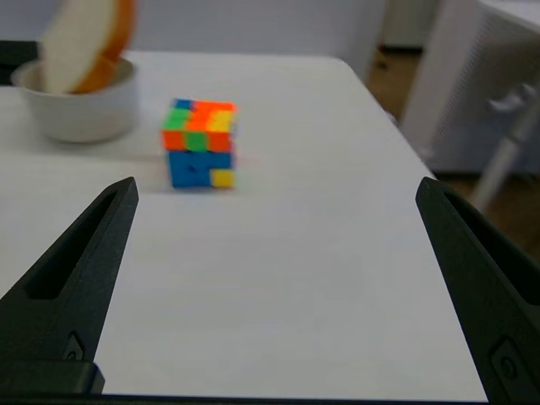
the bowl @ <77, 109> range from camera (mm): 324
distance camera to the surface at <399, 45> (mm): 3383
range to the surface at <433, 266> (mm): 279
Euclidean distance the bowl @ <77, 109> to the surface at <223, 322> (mm): 240
3D distance between the surface at <158, 45> and the surface at <399, 45> (mm): 3300
real distance the surface at <433, 266> to the surface at <459, 102> (mm): 1610
closest to lens, the surface at <158, 45> or the surface at <223, 322>: surface at <223, 322>
